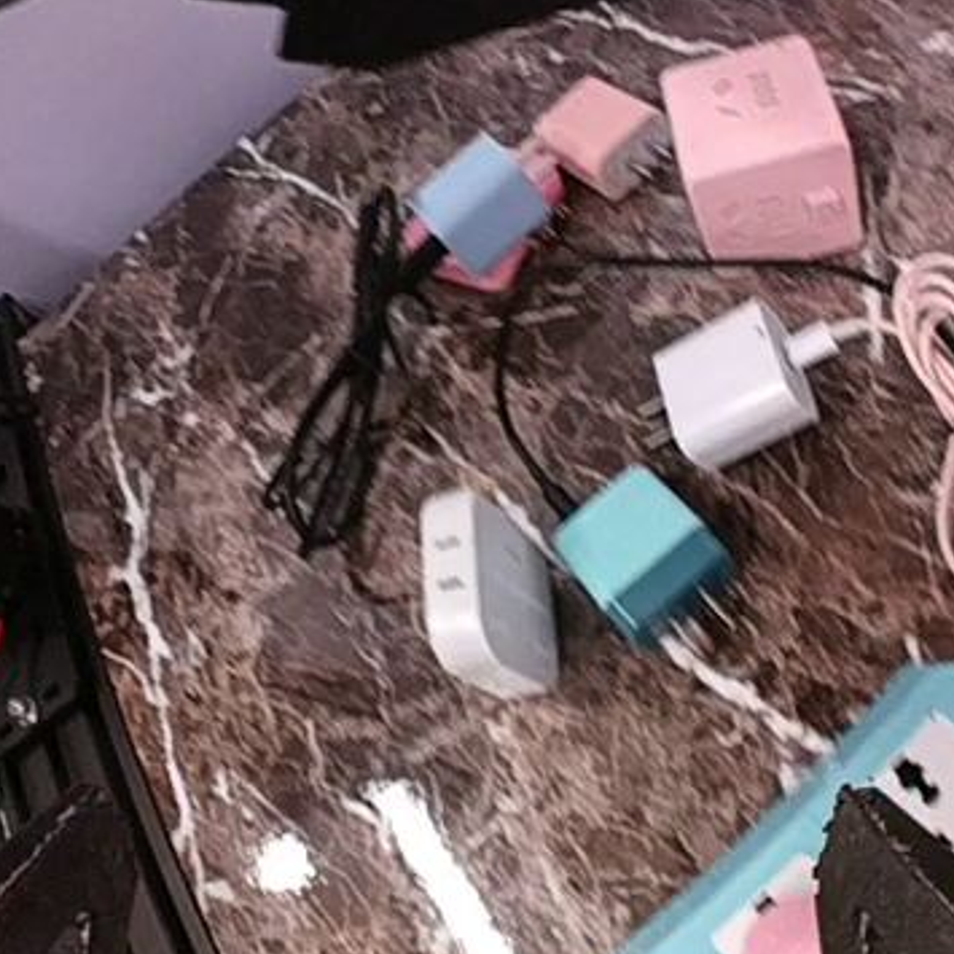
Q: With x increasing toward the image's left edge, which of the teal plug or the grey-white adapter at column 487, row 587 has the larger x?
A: the grey-white adapter
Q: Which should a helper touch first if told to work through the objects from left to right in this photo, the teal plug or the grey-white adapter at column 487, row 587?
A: the grey-white adapter
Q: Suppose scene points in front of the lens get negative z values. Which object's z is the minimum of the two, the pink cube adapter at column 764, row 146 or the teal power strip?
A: the pink cube adapter
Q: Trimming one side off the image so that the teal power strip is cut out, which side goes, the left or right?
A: right
